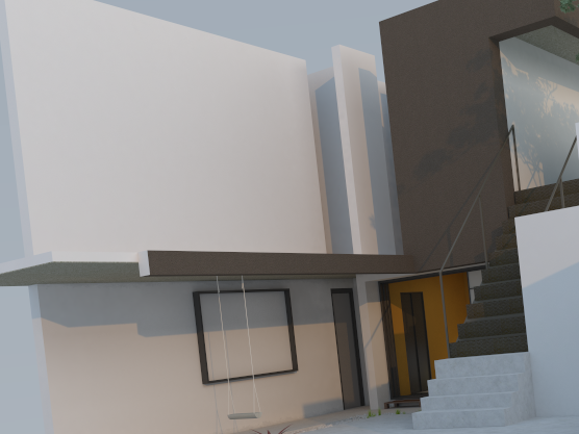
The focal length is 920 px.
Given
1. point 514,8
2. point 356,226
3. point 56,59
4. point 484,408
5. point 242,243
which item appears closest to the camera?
point 484,408

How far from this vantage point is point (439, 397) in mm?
10126

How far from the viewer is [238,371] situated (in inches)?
519

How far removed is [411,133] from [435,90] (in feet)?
2.32

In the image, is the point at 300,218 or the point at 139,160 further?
the point at 300,218

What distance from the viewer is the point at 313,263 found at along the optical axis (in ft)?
38.7

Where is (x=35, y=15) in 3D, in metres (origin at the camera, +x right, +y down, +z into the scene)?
(-3.02, -2.37, 11.71)

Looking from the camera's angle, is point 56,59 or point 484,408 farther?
point 56,59

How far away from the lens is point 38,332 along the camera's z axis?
35.8ft

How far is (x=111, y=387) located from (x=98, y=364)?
0.35m

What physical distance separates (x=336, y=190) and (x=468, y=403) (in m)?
6.69

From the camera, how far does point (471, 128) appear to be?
516 inches

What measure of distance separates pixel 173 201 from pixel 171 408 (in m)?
2.83

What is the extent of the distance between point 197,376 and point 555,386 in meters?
5.03

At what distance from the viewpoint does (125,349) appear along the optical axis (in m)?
11.7

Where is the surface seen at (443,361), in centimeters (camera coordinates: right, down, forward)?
(179, 168, 1057)

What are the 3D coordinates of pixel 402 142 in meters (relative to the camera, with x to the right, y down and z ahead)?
(1.67, -1.10, 13.83)

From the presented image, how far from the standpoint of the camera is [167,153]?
42.4 ft

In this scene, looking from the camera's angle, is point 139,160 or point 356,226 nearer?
point 139,160

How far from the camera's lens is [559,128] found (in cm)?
1447

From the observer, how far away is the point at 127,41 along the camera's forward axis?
41.9 feet

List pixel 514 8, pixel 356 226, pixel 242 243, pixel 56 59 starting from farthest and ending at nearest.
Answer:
pixel 356 226 → pixel 242 243 → pixel 514 8 → pixel 56 59

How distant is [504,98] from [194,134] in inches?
173
